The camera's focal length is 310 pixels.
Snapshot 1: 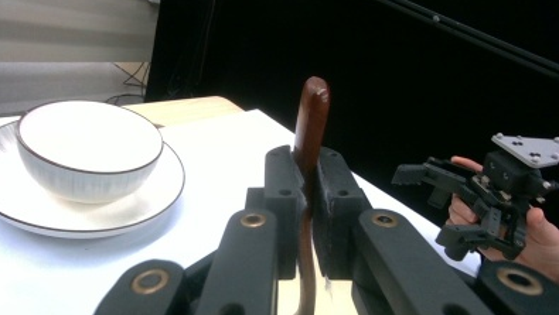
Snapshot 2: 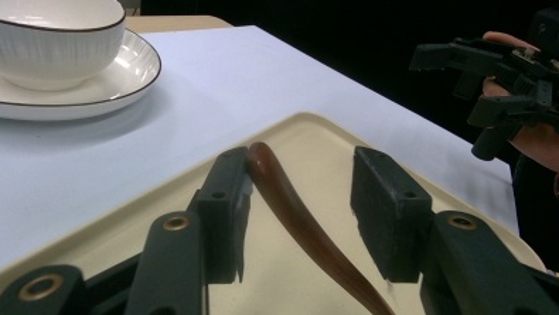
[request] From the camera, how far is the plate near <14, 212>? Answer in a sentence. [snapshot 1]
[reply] The z-distance from the camera to the plate near <14, 212> is 23.5 cm.
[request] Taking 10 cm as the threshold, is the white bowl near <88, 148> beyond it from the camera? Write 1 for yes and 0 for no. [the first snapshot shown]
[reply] 1
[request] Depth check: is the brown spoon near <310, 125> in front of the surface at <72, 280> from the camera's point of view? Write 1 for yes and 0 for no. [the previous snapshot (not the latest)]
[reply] 1
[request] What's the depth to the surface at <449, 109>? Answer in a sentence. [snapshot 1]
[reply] Seen from the camera, the surface at <449, 109> lies at a depth of 109.6 cm.
